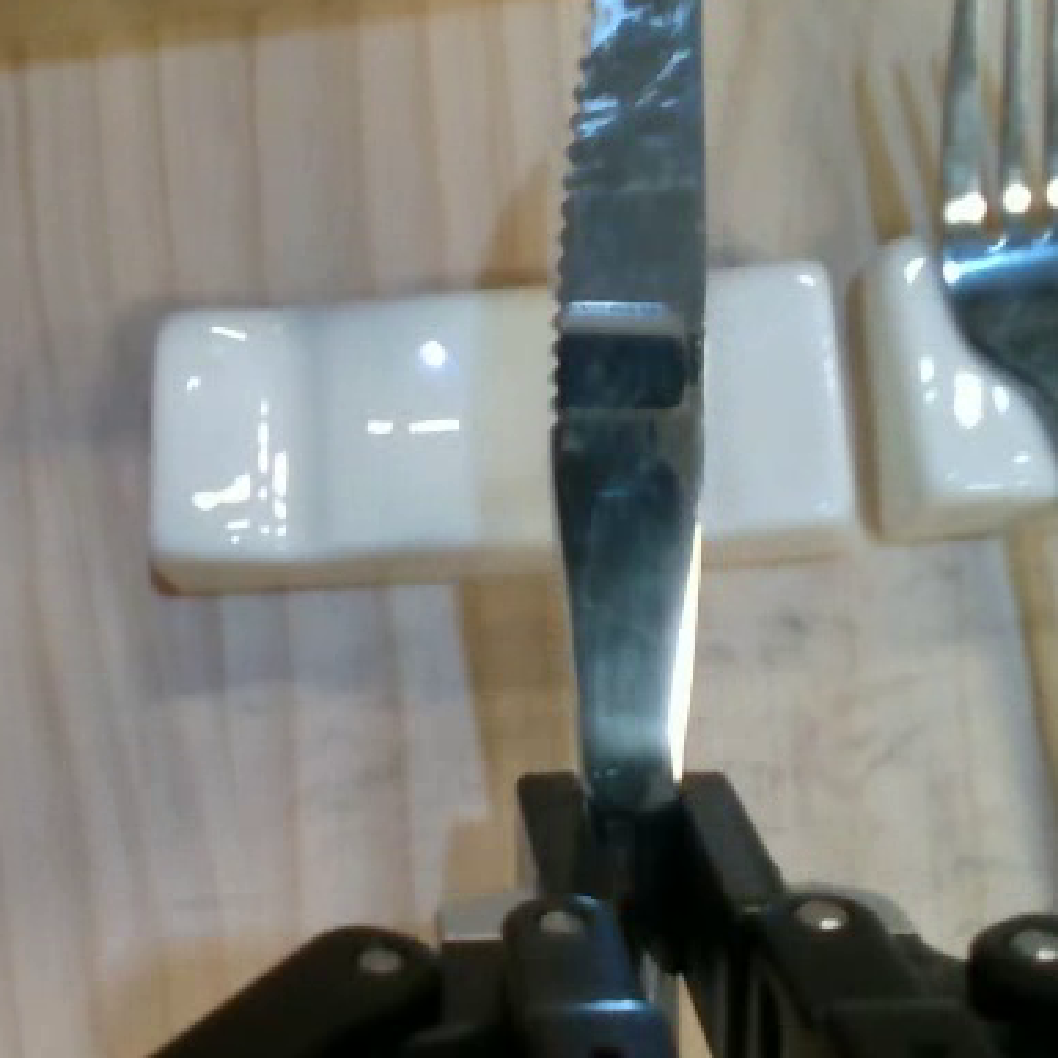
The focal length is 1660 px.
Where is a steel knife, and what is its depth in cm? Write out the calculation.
Position in the image: (633, 474)
Edge pixels: (557, 373), (702, 375)
Size in the image = √((702 − 557)² + (375 − 373)²) = 145 px
Real size ≈ 1.4 cm
Depth = focal length × real size / size in the image = 1660 × 1.4 / 145 = 16.0 cm
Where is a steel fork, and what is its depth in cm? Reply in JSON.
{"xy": [1056, 284], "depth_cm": 23.6}
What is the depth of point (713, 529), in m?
0.240
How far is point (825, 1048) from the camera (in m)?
0.115
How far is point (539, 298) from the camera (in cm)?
24.9
